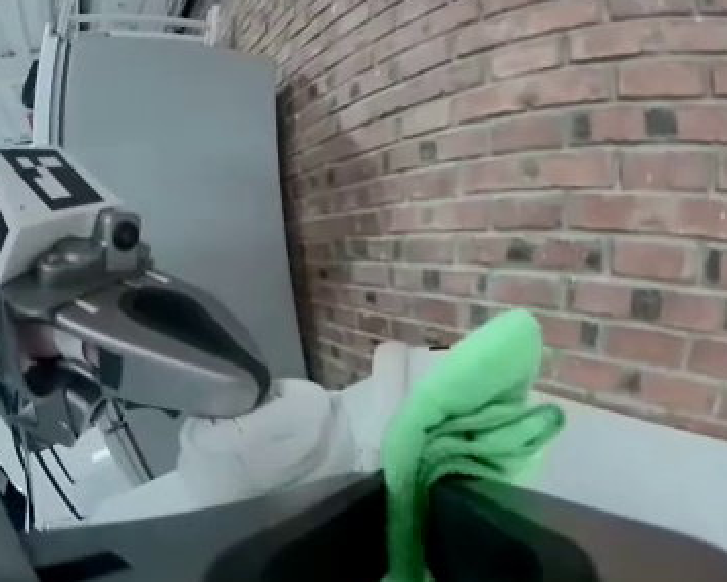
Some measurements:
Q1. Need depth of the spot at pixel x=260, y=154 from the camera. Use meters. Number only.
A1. 0.761

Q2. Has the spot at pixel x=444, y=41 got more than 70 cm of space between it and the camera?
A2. no

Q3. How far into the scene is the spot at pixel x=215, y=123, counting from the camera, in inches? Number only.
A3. 26.7

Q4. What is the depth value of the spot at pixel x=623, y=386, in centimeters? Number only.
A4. 33.2

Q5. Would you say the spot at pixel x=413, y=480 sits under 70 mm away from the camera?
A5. no

